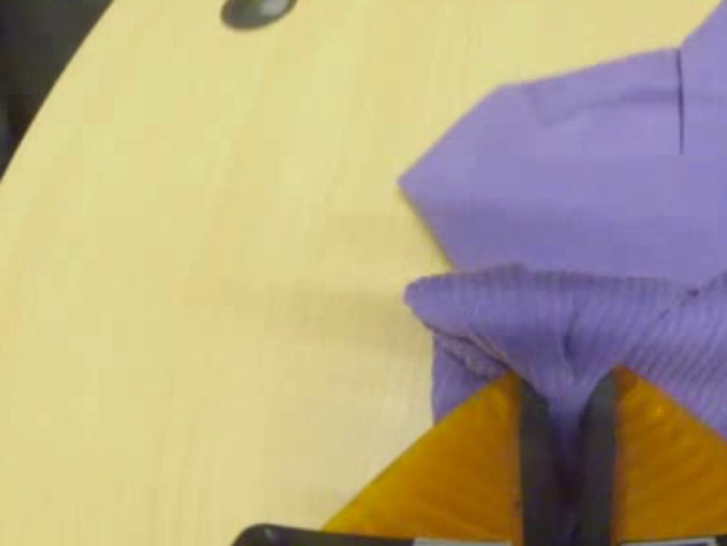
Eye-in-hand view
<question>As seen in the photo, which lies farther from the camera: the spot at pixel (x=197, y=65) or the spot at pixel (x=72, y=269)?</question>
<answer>the spot at pixel (x=197, y=65)</answer>
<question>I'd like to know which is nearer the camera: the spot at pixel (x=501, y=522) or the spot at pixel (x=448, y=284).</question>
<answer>the spot at pixel (x=501, y=522)</answer>
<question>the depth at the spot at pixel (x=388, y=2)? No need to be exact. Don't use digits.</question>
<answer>thirty-eight centimetres</answer>
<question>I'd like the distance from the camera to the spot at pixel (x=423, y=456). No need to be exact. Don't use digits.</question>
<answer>twelve centimetres</answer>
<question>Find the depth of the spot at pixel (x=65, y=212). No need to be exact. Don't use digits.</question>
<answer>thirty-seven centimetres</answer>
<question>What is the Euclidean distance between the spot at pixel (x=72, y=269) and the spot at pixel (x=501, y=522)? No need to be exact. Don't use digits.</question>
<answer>thirty-two centimetres</answer>
